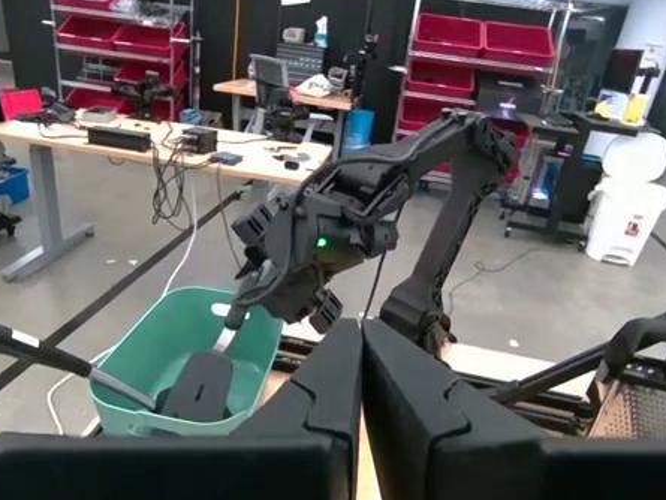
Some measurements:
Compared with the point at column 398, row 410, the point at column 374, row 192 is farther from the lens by 0.43 m.
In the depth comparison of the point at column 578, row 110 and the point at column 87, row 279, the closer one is the point at column 87, row 279.
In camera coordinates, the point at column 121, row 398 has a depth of 0.55 m.
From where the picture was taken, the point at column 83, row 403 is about 1.75 m away.
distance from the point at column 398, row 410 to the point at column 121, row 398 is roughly 0.56 m
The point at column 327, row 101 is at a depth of 3.59 m.
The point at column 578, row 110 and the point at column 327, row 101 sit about 2.01 m from each other.
